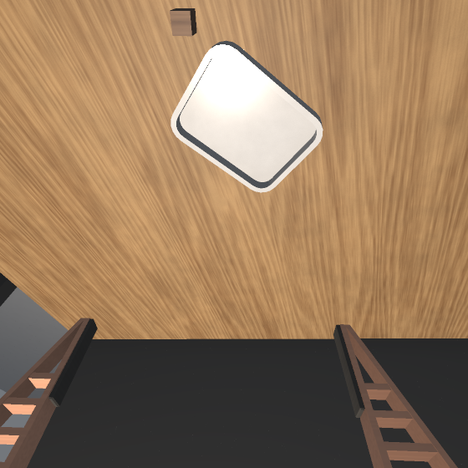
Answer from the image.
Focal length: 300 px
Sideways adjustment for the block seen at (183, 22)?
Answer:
Left by 4.8 centimeters.
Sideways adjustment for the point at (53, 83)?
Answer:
Left by 21.2 centimeters.
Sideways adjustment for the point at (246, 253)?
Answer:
Right by 1.6 centimeters.
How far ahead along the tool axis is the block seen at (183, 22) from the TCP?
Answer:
26.2 centimeters.
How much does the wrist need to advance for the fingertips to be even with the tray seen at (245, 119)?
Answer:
28.2 centimeters.
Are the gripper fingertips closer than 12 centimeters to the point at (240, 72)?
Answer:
No.
